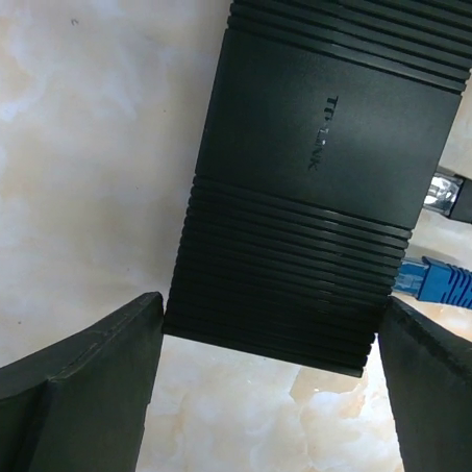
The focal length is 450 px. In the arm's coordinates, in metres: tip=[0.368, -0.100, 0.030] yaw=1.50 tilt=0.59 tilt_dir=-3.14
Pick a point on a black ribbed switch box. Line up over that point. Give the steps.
Black ribbed switch box: at (343, 72)
Where the gripper would land: (266, 308)
Offset right in the image ≈ 0.020 m
Offset up in the image ≈ 0.073 m
Image right, in the arm's axes = (cos(yaw), sin(yaw)) = (cos(1.50), sin(1.50)) = (0.071, 0.997)
Image up, in the arm's axes = (-sin(yaw), cos(yaw)) = (-0.997, 0.071)
Move = offset right × image right + offset up × image up = 0.020 × (0.071, 0.997) + 0.073 × (-0.997, 0.071) = (-0.071, 0.025) m
New position = tip + move = (0.368, -0.100) + (-0.071, 0.025) = (0.297, -0.075) m
Distance to move = √((-0.071)² + 0.025²) = 0.075 m
Lined up before the move (within 0.02 m)? 0.075 ≥ 0.02, so no
